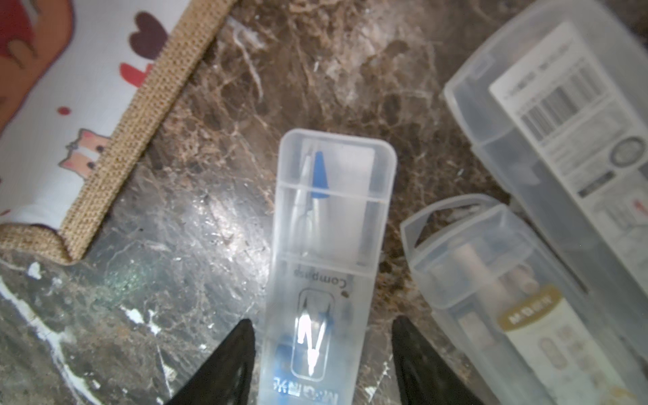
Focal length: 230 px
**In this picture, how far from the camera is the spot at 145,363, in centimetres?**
13 cm

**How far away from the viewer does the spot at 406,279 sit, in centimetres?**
10 cm

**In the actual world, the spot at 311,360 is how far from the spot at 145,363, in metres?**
0.10 m

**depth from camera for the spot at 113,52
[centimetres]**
8 cm

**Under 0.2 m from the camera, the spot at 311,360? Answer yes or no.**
Yes

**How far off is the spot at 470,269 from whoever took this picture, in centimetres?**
8 cm

